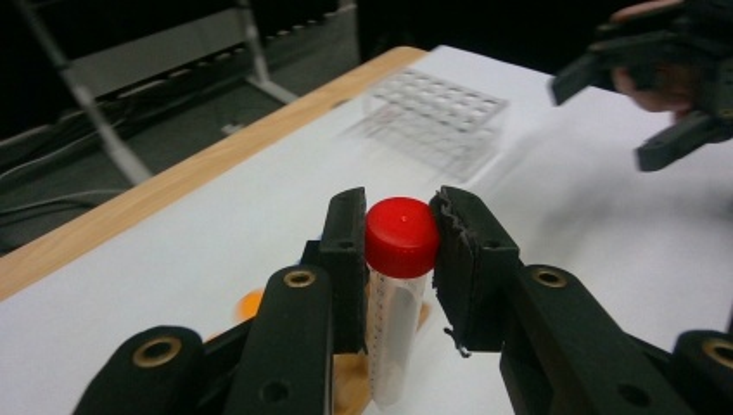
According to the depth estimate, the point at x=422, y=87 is 18.2 in from the camera.
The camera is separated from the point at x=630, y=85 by 11.4 in.
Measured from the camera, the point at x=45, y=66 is 64.7 in away.
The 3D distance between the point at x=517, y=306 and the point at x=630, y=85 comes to 12.0 in.
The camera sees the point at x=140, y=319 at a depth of 13.2 in.
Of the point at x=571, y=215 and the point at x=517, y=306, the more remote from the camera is the point at x=571, y=215.
